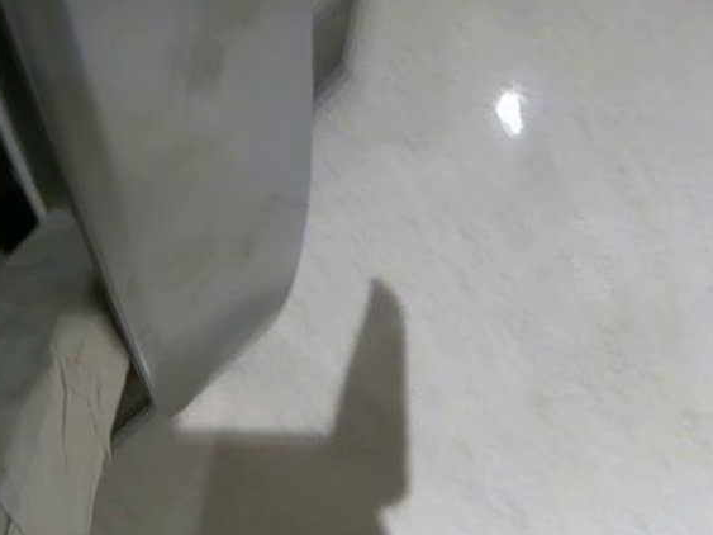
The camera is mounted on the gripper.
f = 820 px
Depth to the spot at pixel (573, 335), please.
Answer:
Roughly 29.8 centimeters.
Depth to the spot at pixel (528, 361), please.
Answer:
Roughly 29.2 centimeters.
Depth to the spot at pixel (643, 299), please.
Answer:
Roughly 30.8 centimeters.
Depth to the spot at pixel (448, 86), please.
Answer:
Roughly 32.8 centimeters.
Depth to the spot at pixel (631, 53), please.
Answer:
Roughly 35.1 centimeters.
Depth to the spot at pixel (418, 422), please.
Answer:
Roughly 27.4 centimeters.
